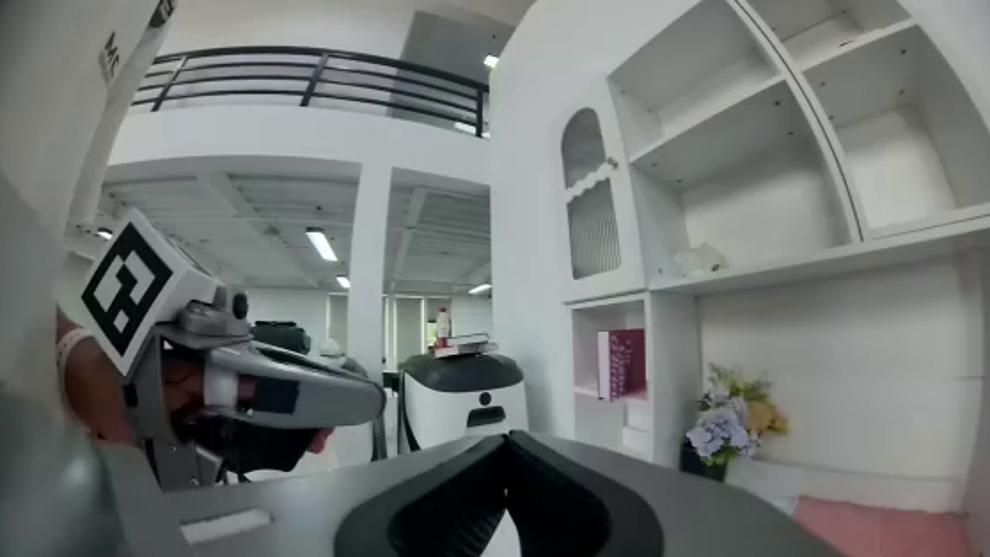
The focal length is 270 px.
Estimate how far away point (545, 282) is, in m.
1.30
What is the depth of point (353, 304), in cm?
146.3
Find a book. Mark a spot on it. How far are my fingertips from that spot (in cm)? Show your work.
Where the fingertips would meet: pixel (497, 432), depth ≈ 10.7 cm
Book: pixel (621, 364), depth ≈ 61.2 cm
Forward = object depth − fingertip depth = 61.2 − 10.7 = 50.5 cm
Right of the fingertips ≈ 26.6 cm
Down from the fingertips ≈ 8.8 cm
Total distance = √(forward² + right² + down²) = √(50.5² + 26.6² + 8.8²) = 57.8 cm
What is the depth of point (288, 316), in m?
4.23
